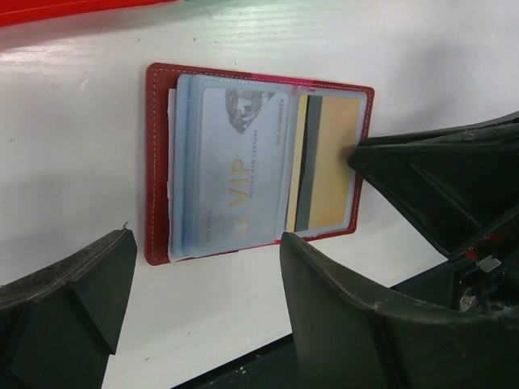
gripper to the card holder located at (302,207): go left or go right? Tell me briefly.
The answer is right.
How far is it, along the gripper's heading, from the fingertips to the card holder located at (302,207) in cm? Tell me briefly.
The card holder located at (302,207): 5.7 centimeters.
